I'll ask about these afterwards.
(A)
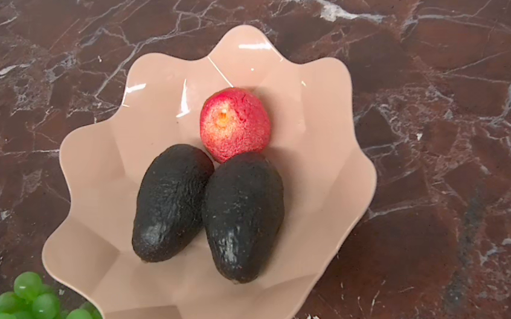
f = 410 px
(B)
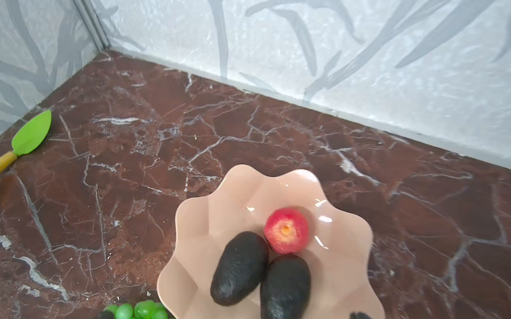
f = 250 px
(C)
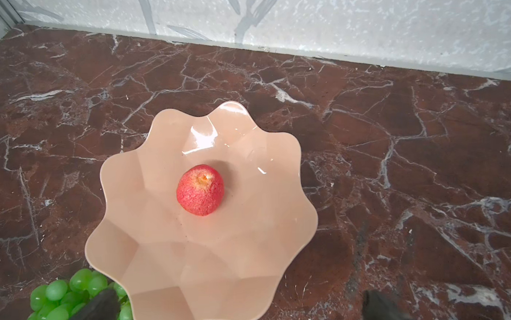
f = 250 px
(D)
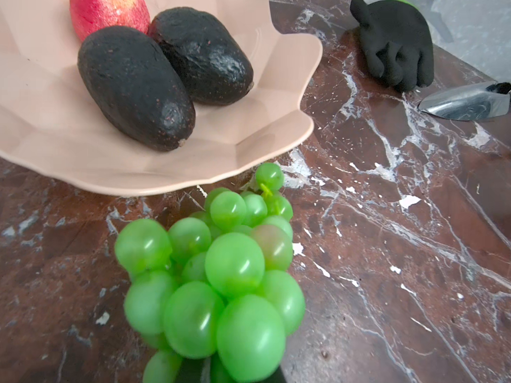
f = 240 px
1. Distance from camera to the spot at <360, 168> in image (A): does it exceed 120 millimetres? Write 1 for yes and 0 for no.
1
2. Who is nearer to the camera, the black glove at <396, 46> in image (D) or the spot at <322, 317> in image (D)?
The spot at <322, 317> in image (D)
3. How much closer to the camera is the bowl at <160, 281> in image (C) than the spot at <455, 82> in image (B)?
179 millimetres
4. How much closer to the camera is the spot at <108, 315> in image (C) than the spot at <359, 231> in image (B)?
230 millimetres
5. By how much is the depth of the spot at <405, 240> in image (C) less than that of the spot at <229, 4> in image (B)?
181 millimetres
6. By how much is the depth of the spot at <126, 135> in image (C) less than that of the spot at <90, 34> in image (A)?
139 millimetres
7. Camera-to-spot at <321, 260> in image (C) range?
302 millimetres
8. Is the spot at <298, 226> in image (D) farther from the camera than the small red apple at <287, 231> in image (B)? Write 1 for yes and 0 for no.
0
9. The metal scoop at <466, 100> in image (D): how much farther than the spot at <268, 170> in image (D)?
223 millimetres
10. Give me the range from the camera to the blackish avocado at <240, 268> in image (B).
286 millimetres
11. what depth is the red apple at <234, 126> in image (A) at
315 millimetres
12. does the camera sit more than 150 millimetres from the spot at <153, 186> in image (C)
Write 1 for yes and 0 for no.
1
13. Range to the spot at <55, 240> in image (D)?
129 millimetres
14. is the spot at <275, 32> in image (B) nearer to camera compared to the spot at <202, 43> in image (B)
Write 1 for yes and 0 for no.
1
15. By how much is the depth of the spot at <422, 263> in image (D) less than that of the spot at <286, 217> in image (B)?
108 millimetres
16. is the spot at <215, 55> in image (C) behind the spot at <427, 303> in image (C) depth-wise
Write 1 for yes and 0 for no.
1
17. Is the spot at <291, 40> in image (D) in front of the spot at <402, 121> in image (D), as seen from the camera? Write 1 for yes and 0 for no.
1
